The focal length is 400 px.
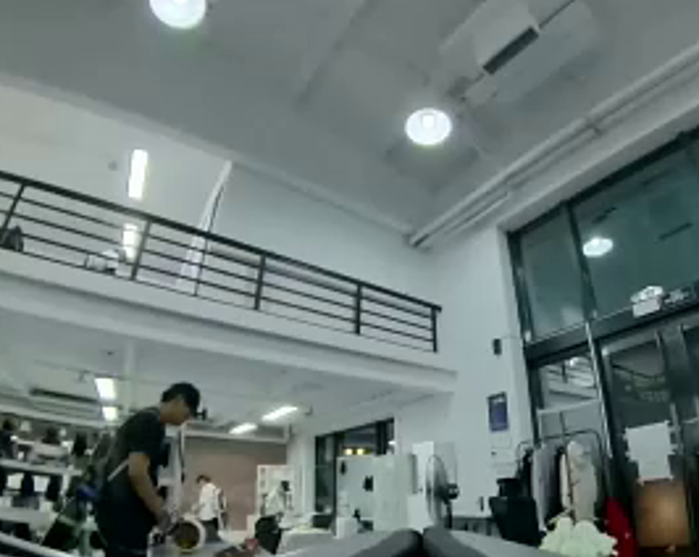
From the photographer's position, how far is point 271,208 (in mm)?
5706

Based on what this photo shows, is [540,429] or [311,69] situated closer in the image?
[540,429]

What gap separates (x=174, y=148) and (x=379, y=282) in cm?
397.5

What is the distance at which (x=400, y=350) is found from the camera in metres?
5.22

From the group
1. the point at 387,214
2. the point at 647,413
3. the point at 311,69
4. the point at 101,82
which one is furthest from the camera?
the point at 387,214

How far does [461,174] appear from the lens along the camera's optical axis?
21.947 feet

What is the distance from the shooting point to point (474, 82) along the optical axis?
4.70m

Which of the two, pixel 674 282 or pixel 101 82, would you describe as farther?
pixel 101 82

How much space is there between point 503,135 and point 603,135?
1703 mm

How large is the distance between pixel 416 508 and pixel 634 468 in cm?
291.0

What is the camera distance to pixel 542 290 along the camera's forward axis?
16.991 ft

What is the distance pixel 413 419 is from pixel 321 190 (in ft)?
12.71

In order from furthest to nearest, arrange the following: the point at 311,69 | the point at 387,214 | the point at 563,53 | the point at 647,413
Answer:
the point at 387,214
the point at 311,69
the point at 563,53
the point at 647,413

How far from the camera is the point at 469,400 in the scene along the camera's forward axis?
5.25 m

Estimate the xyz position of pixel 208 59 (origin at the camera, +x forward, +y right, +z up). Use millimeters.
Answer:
(5547, -2081, 3177)

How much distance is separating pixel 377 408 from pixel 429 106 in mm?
5134

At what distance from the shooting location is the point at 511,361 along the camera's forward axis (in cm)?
483.8

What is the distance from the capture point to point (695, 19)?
3.26 meters

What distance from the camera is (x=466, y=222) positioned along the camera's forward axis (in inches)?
237.23

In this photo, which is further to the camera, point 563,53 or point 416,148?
point 416,148

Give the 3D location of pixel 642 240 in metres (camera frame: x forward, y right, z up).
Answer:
(4.010, 3.443, 0.558)

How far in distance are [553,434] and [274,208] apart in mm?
4821

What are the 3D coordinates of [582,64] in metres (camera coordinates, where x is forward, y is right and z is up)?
(4.552, 2.959, 2.981)
